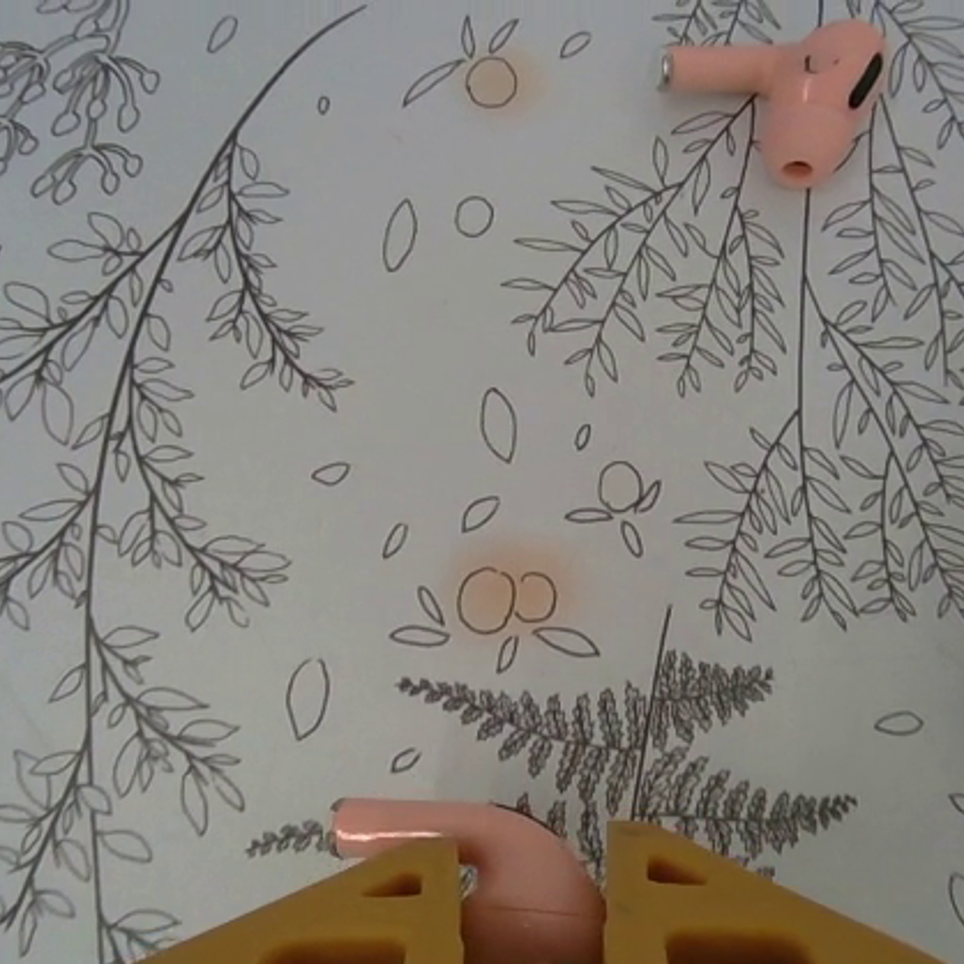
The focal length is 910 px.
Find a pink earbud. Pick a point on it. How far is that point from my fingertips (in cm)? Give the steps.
Where the fingertips would meet: at (531, 882), depth ≈ 9.4 cm
Pink earbud: at (824, 79), depth ≈ 12.5 cm
Ahead = object depth - fingertip depth = 12.5 - 9.4 = 3.1 cm
Right of the fingertips ≈ 4.1 cm
Down from the fingertips ≈ -9.9 cm
Total distance = sqrt(ahead^2 + right^2 + down^2) = sqrt(3.1^2 + 4.1^2 + (-9.9)^2) = 11.2 cm
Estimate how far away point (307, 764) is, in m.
0.12
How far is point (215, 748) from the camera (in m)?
0.12
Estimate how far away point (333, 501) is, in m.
0.12
